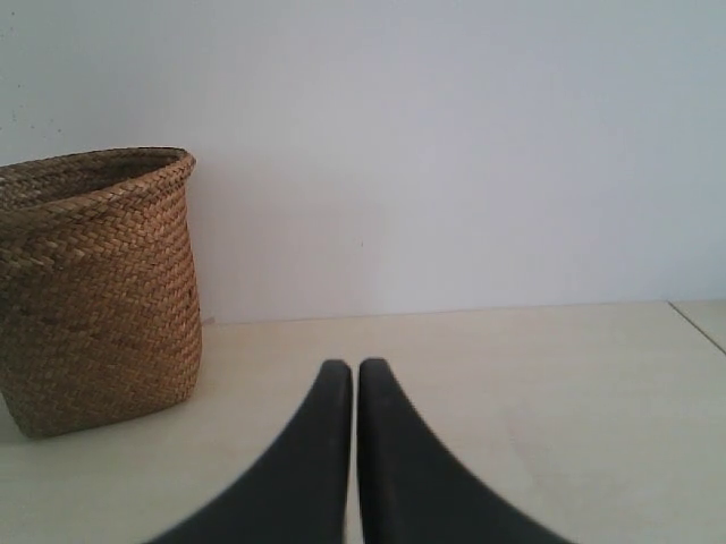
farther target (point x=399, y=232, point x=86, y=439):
Point x=399, y=232
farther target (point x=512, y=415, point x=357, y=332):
Point x=357, y=332
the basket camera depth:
485 mm
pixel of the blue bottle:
No blue bottle in this image
